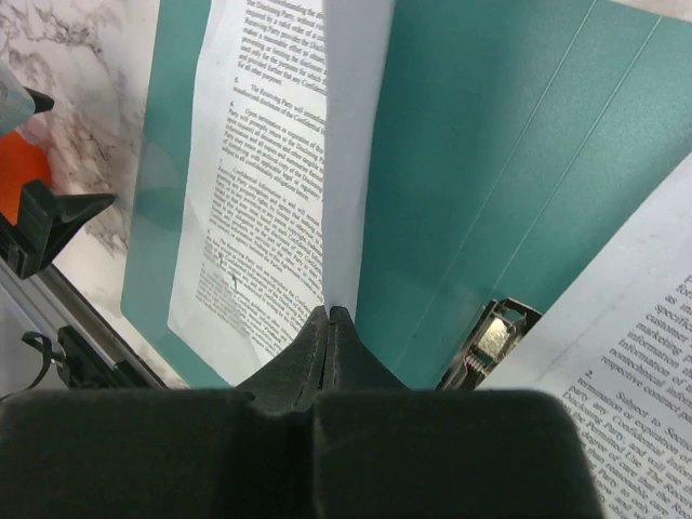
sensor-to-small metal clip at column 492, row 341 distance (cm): 17.9
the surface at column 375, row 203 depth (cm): 20.1
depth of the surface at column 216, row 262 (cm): 27.7
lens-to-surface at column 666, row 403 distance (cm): 15.0
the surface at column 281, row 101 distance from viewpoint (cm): 22.0
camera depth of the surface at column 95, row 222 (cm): 36.0
